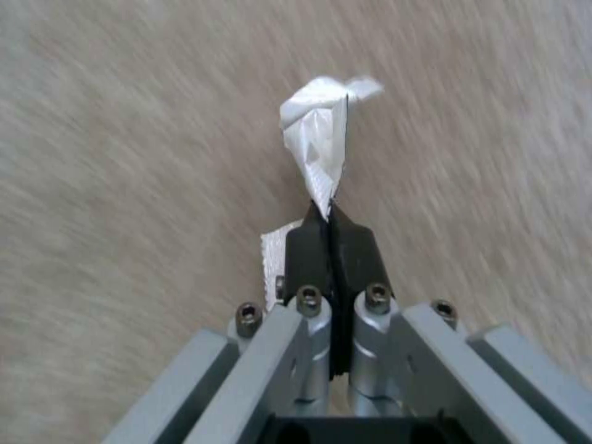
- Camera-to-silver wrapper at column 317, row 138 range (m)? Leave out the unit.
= 0.130
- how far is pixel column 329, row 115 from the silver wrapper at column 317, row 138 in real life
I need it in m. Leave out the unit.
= 0.009
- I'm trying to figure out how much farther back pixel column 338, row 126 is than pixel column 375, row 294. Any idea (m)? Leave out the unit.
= 0.033
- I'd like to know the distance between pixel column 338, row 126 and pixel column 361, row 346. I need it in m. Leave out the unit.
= 0.070
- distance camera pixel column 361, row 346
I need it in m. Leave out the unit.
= 0.096
